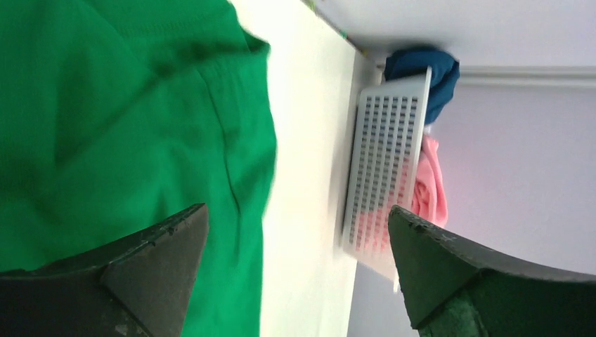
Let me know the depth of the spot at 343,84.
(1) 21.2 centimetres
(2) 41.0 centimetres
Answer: 2
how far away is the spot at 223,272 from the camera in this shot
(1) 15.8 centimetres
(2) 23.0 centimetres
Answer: 2
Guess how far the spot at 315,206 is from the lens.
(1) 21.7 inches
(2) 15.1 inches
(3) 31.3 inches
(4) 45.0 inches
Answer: 2
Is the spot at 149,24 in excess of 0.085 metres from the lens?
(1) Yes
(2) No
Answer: 1
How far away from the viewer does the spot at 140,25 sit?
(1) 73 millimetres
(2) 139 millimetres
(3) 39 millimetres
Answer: 2
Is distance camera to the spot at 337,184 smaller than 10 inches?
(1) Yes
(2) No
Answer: 2
